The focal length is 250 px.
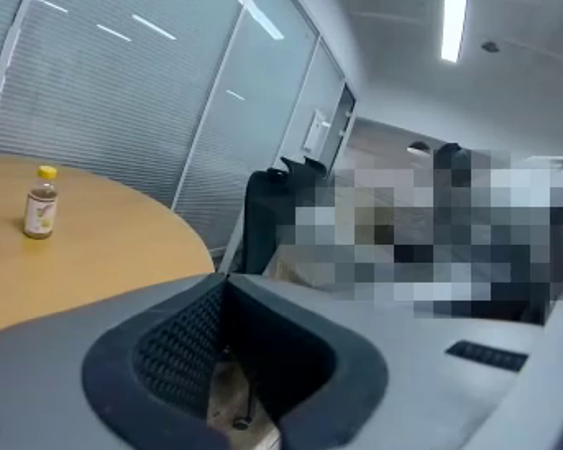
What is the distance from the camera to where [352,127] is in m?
4.041

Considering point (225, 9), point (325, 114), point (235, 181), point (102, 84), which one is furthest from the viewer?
point (325, 114)

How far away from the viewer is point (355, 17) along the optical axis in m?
2.466

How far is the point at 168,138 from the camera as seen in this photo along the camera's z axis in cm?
125.5

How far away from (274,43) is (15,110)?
1759mm

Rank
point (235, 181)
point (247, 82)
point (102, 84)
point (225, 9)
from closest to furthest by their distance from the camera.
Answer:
point (102, 84), point (225, 9), point (247, 82), point (235, 181)

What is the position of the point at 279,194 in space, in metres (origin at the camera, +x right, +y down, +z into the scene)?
(-0.005, -0.135, 1.129)

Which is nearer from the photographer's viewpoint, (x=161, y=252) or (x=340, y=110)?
(x=161, y=252)

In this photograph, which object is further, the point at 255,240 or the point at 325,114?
the point at 325,114

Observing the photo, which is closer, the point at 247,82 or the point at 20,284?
the point at 20,284

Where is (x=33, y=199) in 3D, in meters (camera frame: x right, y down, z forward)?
(-0.528, -0.019, 0.377)

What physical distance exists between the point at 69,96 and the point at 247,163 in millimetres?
1442

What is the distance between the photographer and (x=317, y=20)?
186.1 cm

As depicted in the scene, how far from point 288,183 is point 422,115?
3698 mm

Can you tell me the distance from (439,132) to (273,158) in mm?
2912

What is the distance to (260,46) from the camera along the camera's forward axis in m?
1.467

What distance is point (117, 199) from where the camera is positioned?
803 millimetres

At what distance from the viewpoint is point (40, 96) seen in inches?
23.63

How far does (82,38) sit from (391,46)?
4500 mm

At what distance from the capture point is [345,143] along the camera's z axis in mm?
4044

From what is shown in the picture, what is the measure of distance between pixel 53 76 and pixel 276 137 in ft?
6.025

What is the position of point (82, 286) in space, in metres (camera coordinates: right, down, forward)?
(-0.381, 0.148, 0.409)

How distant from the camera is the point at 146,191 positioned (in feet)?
4.324
